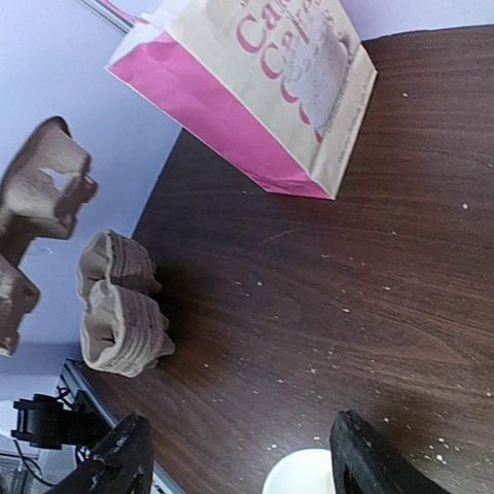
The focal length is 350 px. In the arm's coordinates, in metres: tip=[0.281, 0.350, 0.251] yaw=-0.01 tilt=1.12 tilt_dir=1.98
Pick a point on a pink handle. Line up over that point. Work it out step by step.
Pink handle: at (142, 21)
Going straight down, the gripper lands at: (419, 419)
Gap right in the image ≈ -0.090 m
Gap up in the image ≈ 0.360 m
Image right, in the arm's axes = (cos(yaw), sin(yaw)) = (cos(-0.01), sin(-0.01)) = (1.000, -0.010)
Image up, in the arm's axes = (-sin(yaw), cos(yaw)) = (0.010, 1.000)
Move = gap right · image right + gap up · image up = -0.090 · (1.000, -0.010) + 0.360 · (0.010, 1.000) = (-0.086, 0.361) m
Target = tip + move = (0.281, 0.350) + (-0.086, 0.361) = (0.195, 0.711) m
Length of the move = √((-0.086)² + 0.361²) = 0.371 m
Lined up to begin with (within 0.02 m)? 0.371 ≥ 0.02, so no
